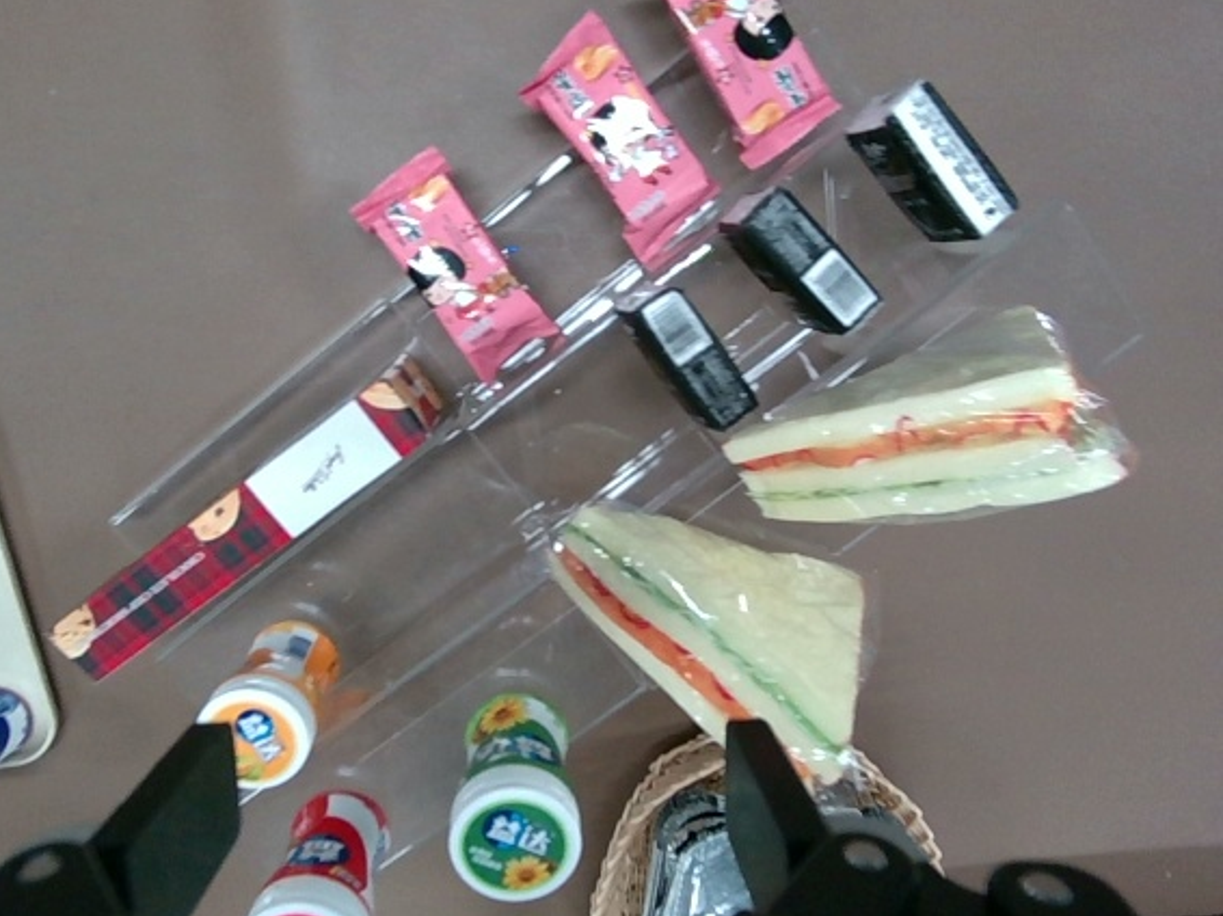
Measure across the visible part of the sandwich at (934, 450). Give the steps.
True size: about 13.9 cm
Endpoints: (777, 518), (1081, 387)
Size in the image = sqrt((1081 - 777)^2 + (518 - 387)^2) = 331 px
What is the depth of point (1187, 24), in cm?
49.1
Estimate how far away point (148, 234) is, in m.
0.514
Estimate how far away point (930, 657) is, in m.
0.575
